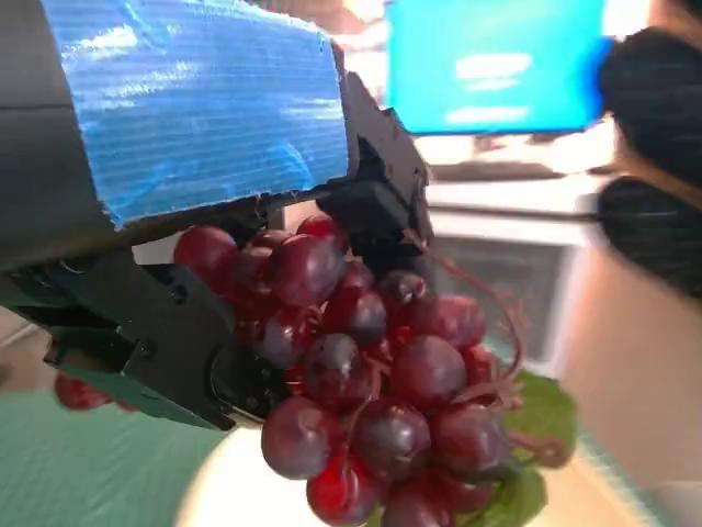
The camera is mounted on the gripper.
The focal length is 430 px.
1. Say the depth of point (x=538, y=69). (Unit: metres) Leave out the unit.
1.006
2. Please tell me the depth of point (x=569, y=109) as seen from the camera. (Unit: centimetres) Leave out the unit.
103.0
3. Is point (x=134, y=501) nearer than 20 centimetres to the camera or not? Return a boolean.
False
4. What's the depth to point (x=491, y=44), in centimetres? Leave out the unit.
99.8
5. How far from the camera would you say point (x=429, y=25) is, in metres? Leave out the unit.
1.002
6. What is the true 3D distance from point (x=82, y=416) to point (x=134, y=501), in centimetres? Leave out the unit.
12.0
